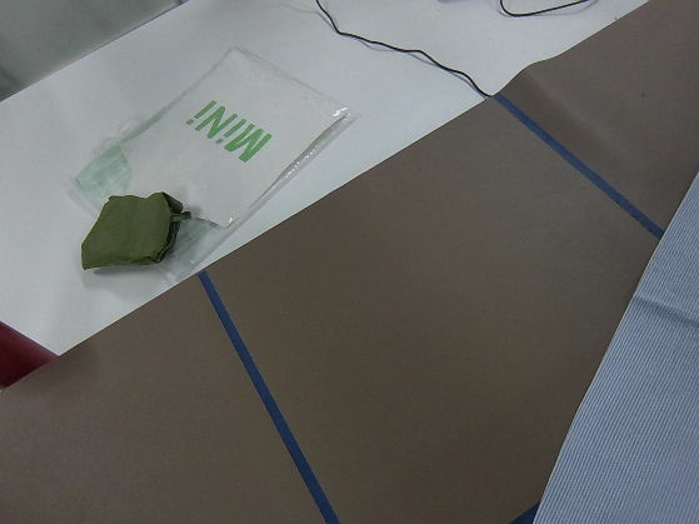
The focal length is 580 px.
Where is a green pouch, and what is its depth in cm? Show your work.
Location: (130, 231)
Edges: (88, 233), (179, 226)
Span in the image = sqrt((179 - 88)**2 + (233 - 226)**2) = 91 px
True span ~ 12.7 cm
Depth = focal length * true span / span in the image = 580 * 12.7 / 91 = 80.9 cm
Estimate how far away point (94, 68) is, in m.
1.043
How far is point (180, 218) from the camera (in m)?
0.809
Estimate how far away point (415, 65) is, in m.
0.902
